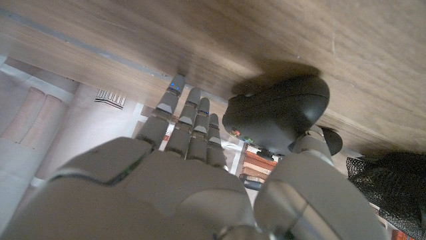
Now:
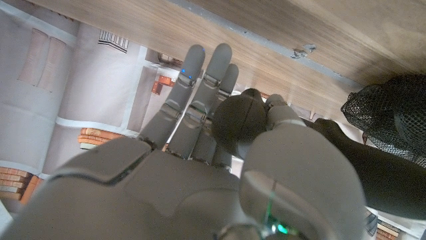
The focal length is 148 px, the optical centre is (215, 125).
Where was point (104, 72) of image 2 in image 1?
[96, 128]
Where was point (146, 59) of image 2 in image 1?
[142, 114]
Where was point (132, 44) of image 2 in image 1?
[128, 101]
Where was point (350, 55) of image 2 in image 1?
[343, 132]
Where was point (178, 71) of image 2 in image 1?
[172, 125]
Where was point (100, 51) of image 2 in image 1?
[95, 108]
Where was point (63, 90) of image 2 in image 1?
[48, 146]
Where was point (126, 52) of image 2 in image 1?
[122, 108]
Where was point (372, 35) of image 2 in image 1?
[363, 123]
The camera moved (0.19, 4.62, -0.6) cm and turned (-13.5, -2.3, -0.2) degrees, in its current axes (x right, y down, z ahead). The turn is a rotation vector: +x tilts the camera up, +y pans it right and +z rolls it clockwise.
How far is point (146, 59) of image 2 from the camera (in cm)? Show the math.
Same point in image 1: (142, 114)
Lens distortion: small, but non-square pixels can throw off triangulation
Depth ~ 43.7 cm
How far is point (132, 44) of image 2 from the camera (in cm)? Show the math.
Same point in image 1: (128, 101)
Lens distortion: small, but non-square pixels can throw off triangulation
Depth ~ 41.0 cm
